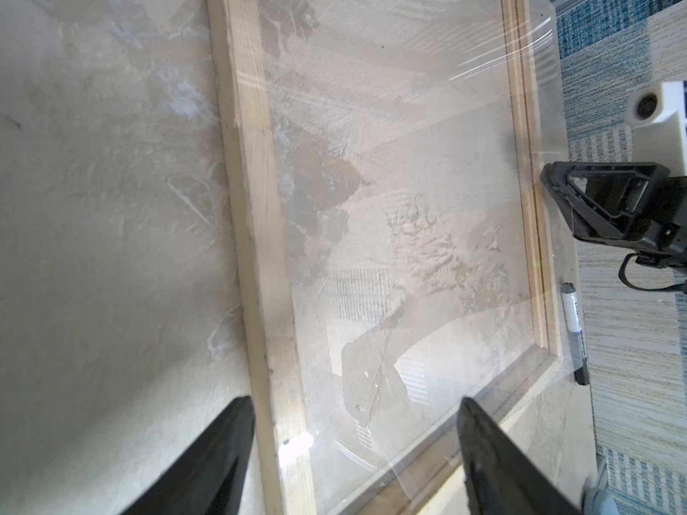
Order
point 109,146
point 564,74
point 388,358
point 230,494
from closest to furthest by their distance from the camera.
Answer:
point 230,494 → point 109,146 → point 388,358 → point 564,74

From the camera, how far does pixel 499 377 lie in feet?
0.883

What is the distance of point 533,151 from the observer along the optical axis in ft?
1.057

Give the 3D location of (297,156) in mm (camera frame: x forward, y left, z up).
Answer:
(149, 24, 49)

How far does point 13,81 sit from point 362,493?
222mm

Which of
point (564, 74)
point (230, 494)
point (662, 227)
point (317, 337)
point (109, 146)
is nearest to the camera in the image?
point (230, 494)

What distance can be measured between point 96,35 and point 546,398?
468 millimetres

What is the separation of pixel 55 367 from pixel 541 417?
1.377 ft

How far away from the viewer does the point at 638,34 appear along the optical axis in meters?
0.395

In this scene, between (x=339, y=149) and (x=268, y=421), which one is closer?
(x=268, y=421)

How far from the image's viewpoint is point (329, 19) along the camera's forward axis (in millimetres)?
163

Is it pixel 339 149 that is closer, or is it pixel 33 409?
pixel 33 409

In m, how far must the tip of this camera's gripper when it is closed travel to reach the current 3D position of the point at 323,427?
0.068

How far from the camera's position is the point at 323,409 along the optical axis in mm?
153

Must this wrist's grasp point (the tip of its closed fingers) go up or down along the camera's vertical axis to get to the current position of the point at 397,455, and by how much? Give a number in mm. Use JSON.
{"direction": "down", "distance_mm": 69}

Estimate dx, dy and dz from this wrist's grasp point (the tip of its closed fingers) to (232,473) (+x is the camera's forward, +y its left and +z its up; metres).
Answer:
(-0.011, 0.034, -0.009)

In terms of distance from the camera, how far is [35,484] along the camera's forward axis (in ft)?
0.300

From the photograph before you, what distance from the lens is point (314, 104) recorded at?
15.6cm

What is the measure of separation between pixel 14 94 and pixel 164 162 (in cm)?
4.1

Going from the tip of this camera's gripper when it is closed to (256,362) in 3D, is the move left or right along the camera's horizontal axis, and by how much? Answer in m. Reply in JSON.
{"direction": "left", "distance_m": 0.039}

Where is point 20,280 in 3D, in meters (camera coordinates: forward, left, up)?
(0.090, 0.097, -0.006)

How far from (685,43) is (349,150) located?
53.9 centimetres

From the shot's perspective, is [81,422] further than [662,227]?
No

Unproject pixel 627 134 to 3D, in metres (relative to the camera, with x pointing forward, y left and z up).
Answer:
(0.419, -0.435, 0.176)

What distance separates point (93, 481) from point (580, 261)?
0.630 meters

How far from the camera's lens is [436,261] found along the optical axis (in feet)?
0.709

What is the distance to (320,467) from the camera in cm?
15.1
